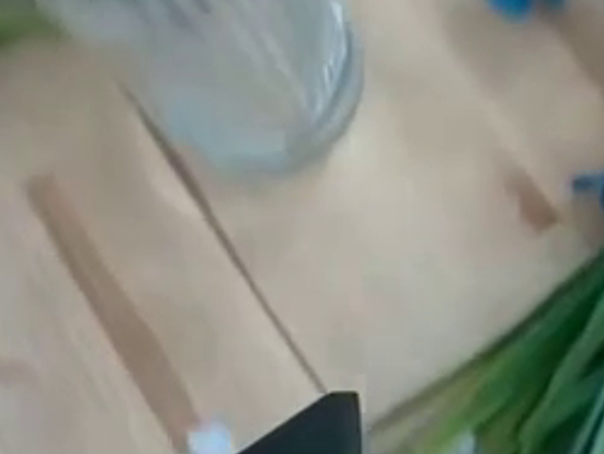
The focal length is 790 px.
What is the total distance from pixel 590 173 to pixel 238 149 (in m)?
0.105

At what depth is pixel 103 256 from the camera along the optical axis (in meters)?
0.262

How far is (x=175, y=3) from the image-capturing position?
179 millimetres

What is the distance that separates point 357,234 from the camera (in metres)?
0.241

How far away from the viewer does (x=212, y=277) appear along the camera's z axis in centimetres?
25.0

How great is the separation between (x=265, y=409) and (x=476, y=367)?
0.209 ft

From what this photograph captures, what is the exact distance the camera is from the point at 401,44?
10.09 inches

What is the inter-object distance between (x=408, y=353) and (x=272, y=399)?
4.2 cm

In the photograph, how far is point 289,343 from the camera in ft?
0.776

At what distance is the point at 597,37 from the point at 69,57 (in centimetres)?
17.5

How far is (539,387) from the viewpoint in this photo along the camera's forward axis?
0.631 feet

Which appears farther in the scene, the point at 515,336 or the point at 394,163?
the point at 394,163

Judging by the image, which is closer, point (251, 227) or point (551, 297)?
point (551, 297)

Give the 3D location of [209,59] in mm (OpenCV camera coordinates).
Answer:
(-20, -39, 197)

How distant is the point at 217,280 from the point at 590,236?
11.4 cm

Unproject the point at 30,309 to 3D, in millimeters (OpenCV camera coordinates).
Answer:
(-82, 26, 264)

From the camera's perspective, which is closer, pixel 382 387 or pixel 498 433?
pixel 498 433

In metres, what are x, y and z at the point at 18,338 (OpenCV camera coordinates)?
(-0.085, 0.035, 0.262)

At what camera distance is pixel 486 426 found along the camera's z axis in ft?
0.625

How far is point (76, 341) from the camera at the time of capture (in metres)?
0.256

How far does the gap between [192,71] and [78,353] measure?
0.102 m
